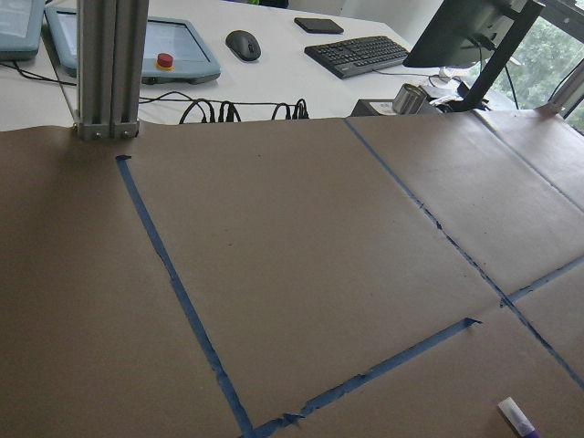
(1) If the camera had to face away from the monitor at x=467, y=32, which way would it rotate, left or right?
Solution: left
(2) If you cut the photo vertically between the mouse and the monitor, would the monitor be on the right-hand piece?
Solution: yes
